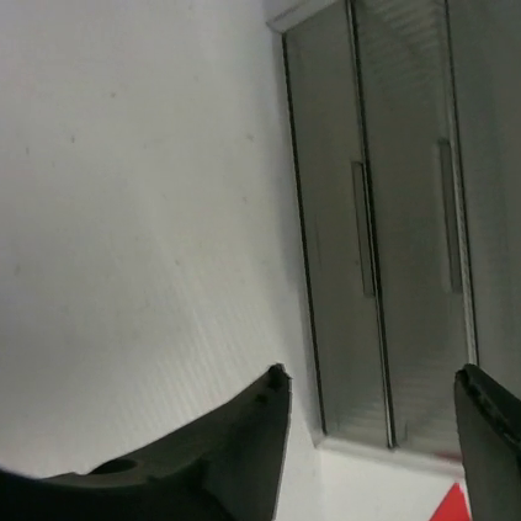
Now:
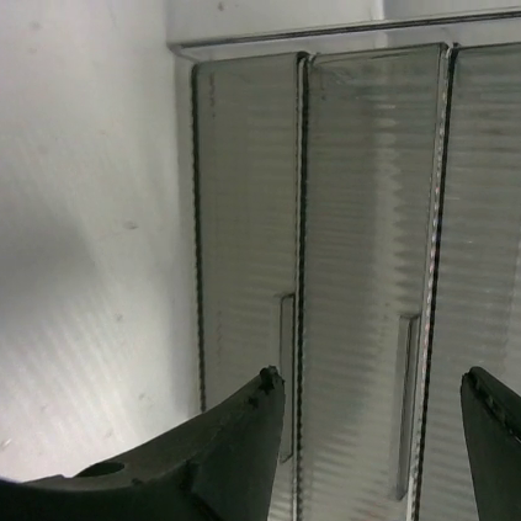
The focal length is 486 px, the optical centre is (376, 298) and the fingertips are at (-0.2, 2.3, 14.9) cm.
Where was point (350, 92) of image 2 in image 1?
[381, 13]
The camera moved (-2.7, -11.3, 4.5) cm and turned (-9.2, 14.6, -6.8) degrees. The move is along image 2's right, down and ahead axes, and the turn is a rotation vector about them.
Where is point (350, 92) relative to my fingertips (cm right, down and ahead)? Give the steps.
Match in image 1: (381, 13)
Lens distortion: small
With the camera's turn undone = (381, 13) rotated by (9.2, -14.6, 6.8) degrees = (292, -117)
Shift in y = -117 - 92 = -209 px
Pixels from centre = -117 - 298 = -415 px
Depth = (focal length * move down - pixels from centre * move ahead) / shift = (486 * (-11.3) - (-415) * 4.5) / (-209) = (-5491.8 - (-1867.5)) / (-209) = -3624.3 / (-209) = 17.3 cm
Right of the camera = (x - centre x) * depth / focal length = (350 - 376) * 17.3 / 486 = -0.9 cm
Down from the camera = (y - centre y) * depth / focal length = (92 - 298) * 17.3 / 486 = -7.3 cm
From the fingertips = (right, down, depth) - fingertips = (-0.9, -7.3, 17.3) - (-0.2, 2.3, 14.9) = (-0.7, -9.6, 2.4) cm
Would closing now pinch that exact spot? no
